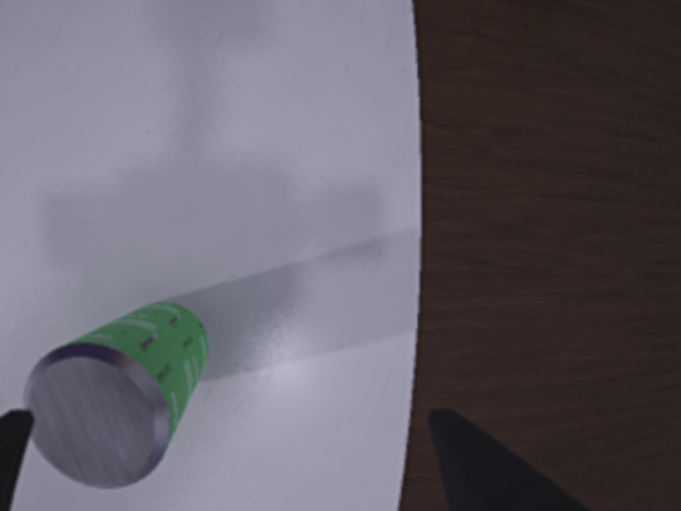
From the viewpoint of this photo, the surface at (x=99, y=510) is 25.5cm away.
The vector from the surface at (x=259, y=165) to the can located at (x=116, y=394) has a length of 17.0cm.
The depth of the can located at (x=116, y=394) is 13.2cm.
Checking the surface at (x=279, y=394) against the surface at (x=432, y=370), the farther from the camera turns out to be the surface at (x=432, y=370).
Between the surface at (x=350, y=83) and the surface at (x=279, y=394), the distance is 19.3cm.
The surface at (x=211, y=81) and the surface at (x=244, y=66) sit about 2.2cm from each other.
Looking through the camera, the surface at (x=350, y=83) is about 28.0cm away.
